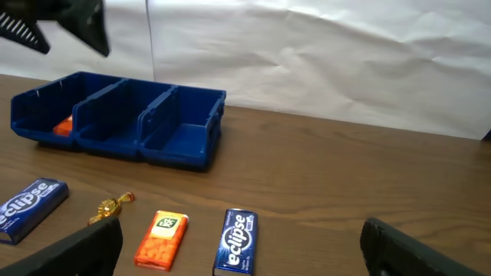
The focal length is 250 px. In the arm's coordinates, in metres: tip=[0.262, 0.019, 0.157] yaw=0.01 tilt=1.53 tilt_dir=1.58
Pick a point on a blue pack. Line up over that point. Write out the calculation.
Blue pack: at (236, 241)
Going straight down, the gripper lands: below the image
Gap right in the image ~ 0.003 m
Gap up in the image ~ 0.098 m
Image right, in the arm's axes = (cos(yaw), sin(yaw)) = (cos(0.01), sin(0.01)) = (1.000, 0.010)
Image up, in the arm's axes = (-sin(yaw), cos(yaw)) = (-0.010, 1.000)
Move = gap right * image right + gap up * image up = 0.003 * (1.000, 0.010) + 0.098 * (-0.010, 1.000) = (0.002, 0.098) m
Goal = tip + move = (0.262, 0.019) + (0.002, 0.098) = (0.264, 0.117) m
Distance to move = sqrt(0.002**2 + 0.098**2) = 0.098 m
Already lined up (within 0.02 m)? 0.098 >= 0.02, so no
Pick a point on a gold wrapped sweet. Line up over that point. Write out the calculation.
Gold wrapped sweet: at (111, 207)
Going straight down, the gripper lands: below the image
Gap right in the image ~ -0.147 m
Gap up in the image ~ 0.141 m
Image right, in the arm's axes = (cos(yaw), sin(yaw)) = (cos(0.01), sin(0.01)) = (1.000, 0.010)
Image up, in the arm's axes = (-sin(yaw), cos(yaw)) = (-0.010, 1.000)
Move = gap right * image right + gap up * image up = -0.147 * (1.000, 0.010) + 0.141 * (-0.010, 1.000) = (-0.148, 0.140) m
Goal = tip + move = (0.262, 0.019) + (-0.148, 0.140) = (0.114, 0.159) m
Distance to move = sqrt((-0.148)**2 + 0.140**2) = 0.204 m
Already lined up (within 0.02 m)? 0.204 >= 0.02, so no
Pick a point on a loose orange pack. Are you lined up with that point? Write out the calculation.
Loose orange pack: at (162, 239)
Going straight down, the gripper lands: below the image
Gap right in the image ~ -0.075 m
Gap up in the image ~ 0.103 m
Image right, in the arm's axes = (cos(yaw), sin(yaw)) = (cos(0.01), sin(0.01)) = (1.000, 0.010)
Image up, in the arm's axes = (-sin(yaw), cos(yaw)) = (-0.010, 1.000)
Move = gap right * image right + gap up * image up = -0.075 * (1.000, 0.010) + 0.103 * (-0.010, 1.000) = (-0.076, 0.102) m
Goal = tip + move = (0.262, 0.019) + (-0.076, 0.102) = (0.186, 0.121) m
Distance to move = sqrt((-0.076)**2 + 0.102**2) = 0.127 m
Lined up (within 0.02 m)? 0.127 >= 0.02, so no
